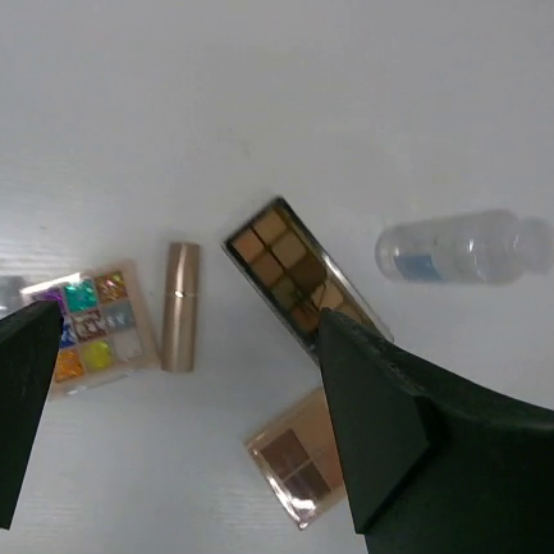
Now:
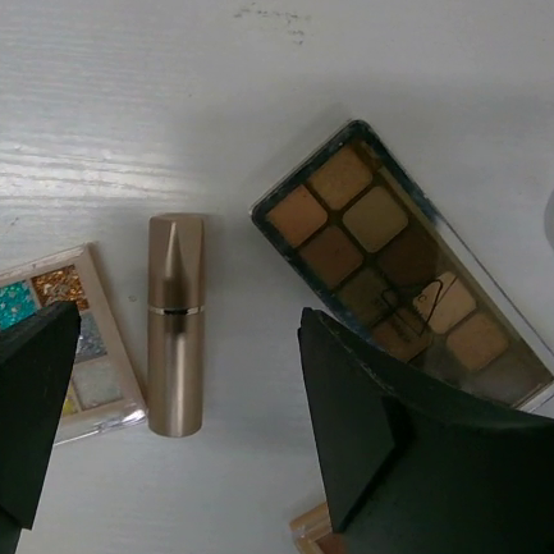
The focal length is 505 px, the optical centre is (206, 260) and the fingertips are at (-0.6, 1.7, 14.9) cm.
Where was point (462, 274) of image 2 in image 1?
[336, 282]
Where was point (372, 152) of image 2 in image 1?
[287, 214]
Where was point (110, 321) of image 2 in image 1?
[140, 305]
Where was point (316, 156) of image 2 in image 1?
[258, 214]
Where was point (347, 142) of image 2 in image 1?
[273, 207]
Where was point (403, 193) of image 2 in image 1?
[303, 237]
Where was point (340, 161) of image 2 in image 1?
[270, 217]
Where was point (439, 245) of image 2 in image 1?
[323, 265]
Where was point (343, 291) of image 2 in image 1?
[274, 289]
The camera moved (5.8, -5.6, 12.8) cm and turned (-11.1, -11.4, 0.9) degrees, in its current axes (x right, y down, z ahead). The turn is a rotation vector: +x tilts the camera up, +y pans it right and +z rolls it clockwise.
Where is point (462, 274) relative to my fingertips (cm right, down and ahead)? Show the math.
Same point in image 1: (336, 282)
Lens distortion: small
Corrected for the turn = (336, 282) rotated by (11.1, 11.4, -0.9) degrees = (453, 178)
Parallax in y = 178 - 274 = -96 px
Pixels from centre = 178 - 260 = -82 px
Depth = (focal length · move down - pixels from centre · move ahead) / parallax = (505 · (-5.6) - (-82) · 12.8) / (-96) = (-2828 - (-1049.6)) / (-96) = -1778.4 / (-96) = 18.5 cm
Right of the camera = (x - centre x) · depth / focal length = (462 - 206) · 18.5 / 505 = 9.4 cm
Down from the camera = (y - centre y) · depth / focal length = (274 - 260) · 18.5 / 505 = 0.5 cm
Offset = (right, down, depth) - fingertips = (9.4, 0.5, 18.5) - (-0.6, 1.7, 14.9) = (10.0, -1.2, 3.6) cm
Between the fingers? no
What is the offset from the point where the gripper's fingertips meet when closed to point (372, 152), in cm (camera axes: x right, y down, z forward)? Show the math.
Same point in image 1: (287, 214)
Lens distortion: small
Corrected for the turn = (287, 214) rotated by (11.1, 11.4, -0.9) degrees = (399, 104)
Parallax in y = 104 - 152 = -48 px
Pixels from centre = 104 - 260 = -156 px
Depth = (focal length · move down - pixels from centre · move ahead) / parallax = (505 · (-5.6) - (-156) · 12.8) / (-48) = (-2828 - (-1996.8)) / (-48) = -831.2 / (-48) = 17.3 cm
Right of the camera = (x - centre x) · depth / focal length = (372 - 206) · 17.3 / 505 = 5.7 cm
Down from the camera = (y - centre y) · depth / focal length = (152 - 260) · 17.3 / 505 = -3.7 cm
Offset = (right, down, depth) - fingertips = (5.7, -3.7, 17.3) - (-0.6, 1.7, 14.9) = (6.3, -5.4, 2.4) cm
Between the fingers? no
